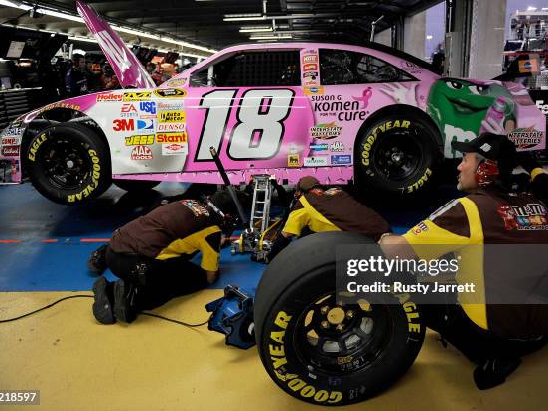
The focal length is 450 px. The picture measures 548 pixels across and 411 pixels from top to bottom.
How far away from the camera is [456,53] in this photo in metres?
8.97

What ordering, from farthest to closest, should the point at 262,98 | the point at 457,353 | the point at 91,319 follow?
the point at 262,98 → the point at 91,319 → the point at 457,353

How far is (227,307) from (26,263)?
2.57 metres

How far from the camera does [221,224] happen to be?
3.85 m

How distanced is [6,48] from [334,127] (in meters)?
12.0

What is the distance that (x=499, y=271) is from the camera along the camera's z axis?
81.6 inches

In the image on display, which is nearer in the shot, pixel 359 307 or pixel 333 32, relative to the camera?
pixel 359 307

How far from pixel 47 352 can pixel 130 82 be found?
4111 mm

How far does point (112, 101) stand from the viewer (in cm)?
489

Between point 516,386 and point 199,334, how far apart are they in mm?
1922

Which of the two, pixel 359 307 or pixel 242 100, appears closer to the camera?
pixel 359 307

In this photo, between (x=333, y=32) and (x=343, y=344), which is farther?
(x=333, y=32)

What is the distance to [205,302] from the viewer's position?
3.51 m

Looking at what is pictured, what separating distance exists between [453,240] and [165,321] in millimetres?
2121

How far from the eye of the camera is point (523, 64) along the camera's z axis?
19.5 ft

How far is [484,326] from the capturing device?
2.21 m

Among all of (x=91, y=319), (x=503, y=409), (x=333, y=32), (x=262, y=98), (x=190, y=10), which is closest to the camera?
(x=503, y=409)

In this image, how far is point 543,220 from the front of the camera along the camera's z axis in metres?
2.09

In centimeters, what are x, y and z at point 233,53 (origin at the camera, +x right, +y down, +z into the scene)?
(-43, -165, 491)

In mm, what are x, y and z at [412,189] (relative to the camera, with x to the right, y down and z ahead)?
(1511, -178, 4907)

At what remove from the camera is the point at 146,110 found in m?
4.85

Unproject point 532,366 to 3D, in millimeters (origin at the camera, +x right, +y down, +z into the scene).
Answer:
(1475, 920, 2555)

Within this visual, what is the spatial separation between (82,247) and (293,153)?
2.42 m
